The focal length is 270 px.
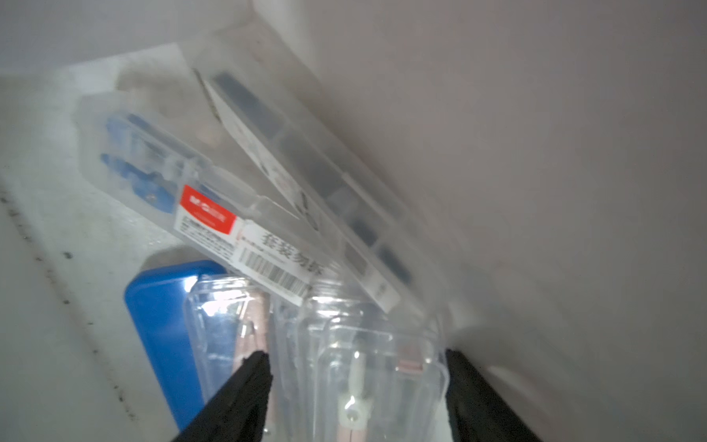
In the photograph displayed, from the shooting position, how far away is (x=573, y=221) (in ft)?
0.228

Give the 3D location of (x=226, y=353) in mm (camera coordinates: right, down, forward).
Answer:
(-61, 60, 129)

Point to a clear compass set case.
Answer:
(362, 355)

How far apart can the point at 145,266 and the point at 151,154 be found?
5.5 cm

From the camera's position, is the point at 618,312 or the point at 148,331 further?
the point at 148,331

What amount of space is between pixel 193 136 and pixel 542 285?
0.123 metres

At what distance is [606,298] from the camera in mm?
69

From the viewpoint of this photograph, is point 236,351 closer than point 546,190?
No

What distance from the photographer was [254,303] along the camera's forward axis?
115 mm

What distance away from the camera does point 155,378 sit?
5.72 inches

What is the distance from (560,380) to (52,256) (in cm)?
19.9

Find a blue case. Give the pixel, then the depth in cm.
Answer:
(157, 309), 12.4 cm

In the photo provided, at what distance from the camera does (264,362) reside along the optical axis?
0.092 metres

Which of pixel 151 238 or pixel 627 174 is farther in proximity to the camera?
pixel 151 238

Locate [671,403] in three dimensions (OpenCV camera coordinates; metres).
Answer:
(0.079, 0.042, 0.065)

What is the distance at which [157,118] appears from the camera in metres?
0.089

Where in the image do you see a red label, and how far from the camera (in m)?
(210, 206), 0.097 m

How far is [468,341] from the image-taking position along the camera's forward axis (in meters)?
0.106

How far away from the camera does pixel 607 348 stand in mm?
72

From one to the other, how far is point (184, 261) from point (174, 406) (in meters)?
0.085
